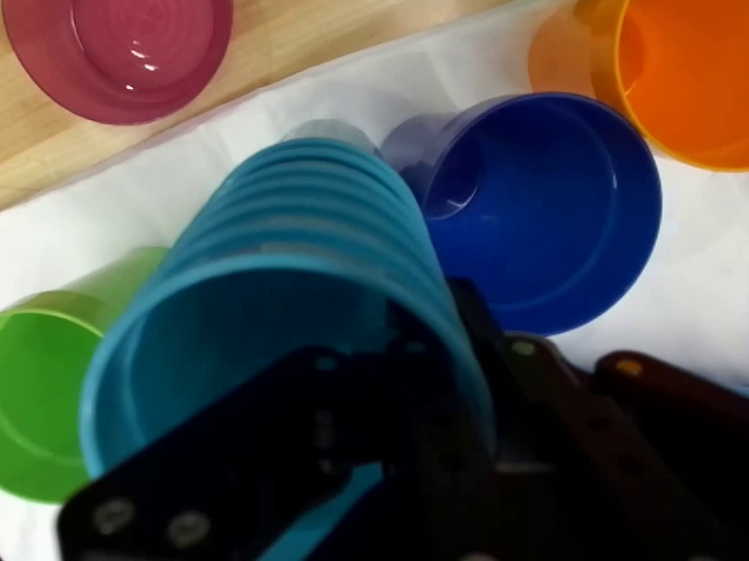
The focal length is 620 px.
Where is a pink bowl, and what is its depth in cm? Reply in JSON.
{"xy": [117, 13], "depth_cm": 36.4}
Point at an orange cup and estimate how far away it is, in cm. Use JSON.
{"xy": [711, 40], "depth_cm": 29.5}
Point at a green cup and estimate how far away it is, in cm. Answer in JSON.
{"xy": [19, 357], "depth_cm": 29.8}
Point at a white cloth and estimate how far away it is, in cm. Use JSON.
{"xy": [708, 312], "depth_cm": 38.5}
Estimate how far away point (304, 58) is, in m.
0.364
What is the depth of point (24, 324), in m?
0.289
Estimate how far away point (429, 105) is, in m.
0.361
